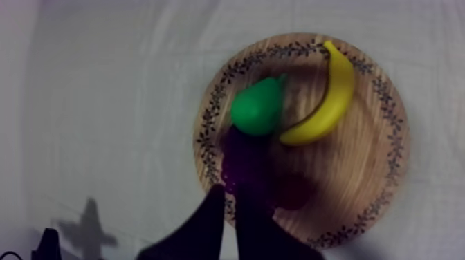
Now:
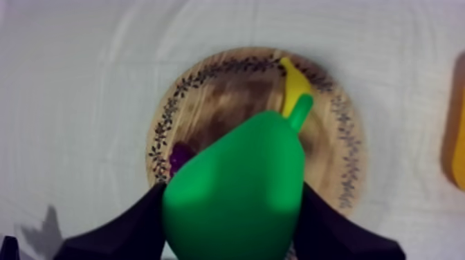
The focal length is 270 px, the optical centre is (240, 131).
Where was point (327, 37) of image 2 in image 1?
[364, 22]
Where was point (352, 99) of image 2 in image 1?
[391, 79]
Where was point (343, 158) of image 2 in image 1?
[387, 136]
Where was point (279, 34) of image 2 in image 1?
[319, 20]
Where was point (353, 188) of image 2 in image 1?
[398, 166]
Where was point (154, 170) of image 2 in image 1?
[202, 156]
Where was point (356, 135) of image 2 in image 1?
[397, 113]
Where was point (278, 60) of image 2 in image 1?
[320, 44]
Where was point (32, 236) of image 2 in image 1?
[69, 229]
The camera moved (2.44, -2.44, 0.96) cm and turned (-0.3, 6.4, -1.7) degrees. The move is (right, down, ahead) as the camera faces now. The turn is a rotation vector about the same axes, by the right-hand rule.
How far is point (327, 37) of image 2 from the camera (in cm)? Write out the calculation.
Match in image 1: (364, 22)
Lens distortion: too large to triangulate
Depth by eye ≈ 34.5 cm
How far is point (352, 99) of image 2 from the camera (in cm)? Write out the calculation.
Match in image 1: (391, 79)
Lens distortion: too large to triangulate
Depth by eye ≈ 34.1 cm
